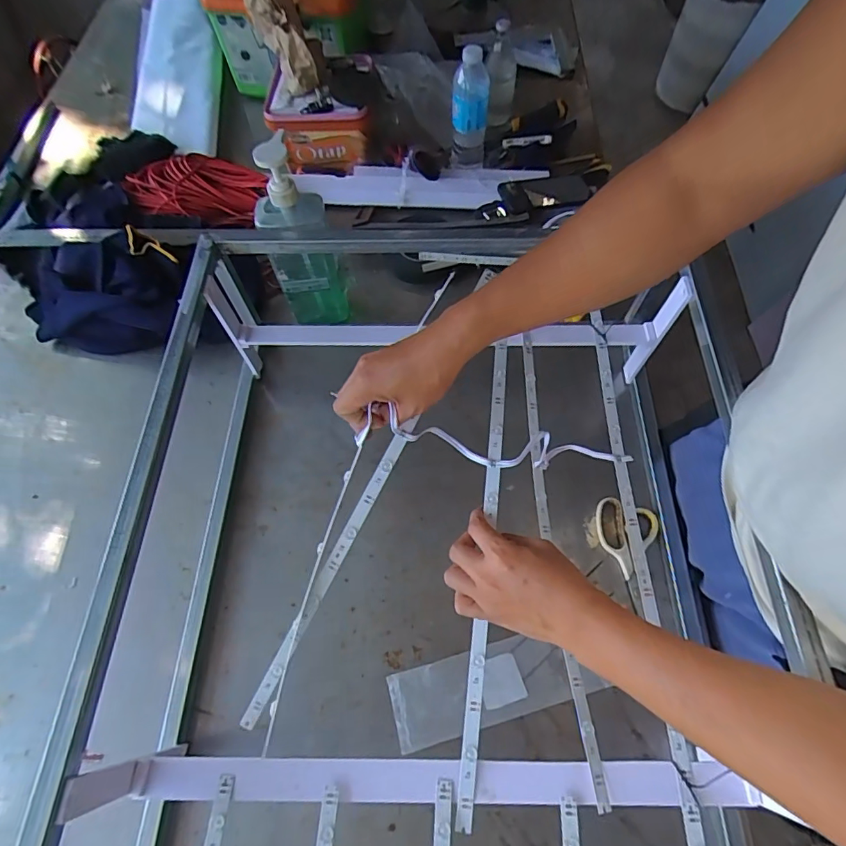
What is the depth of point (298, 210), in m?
0.643
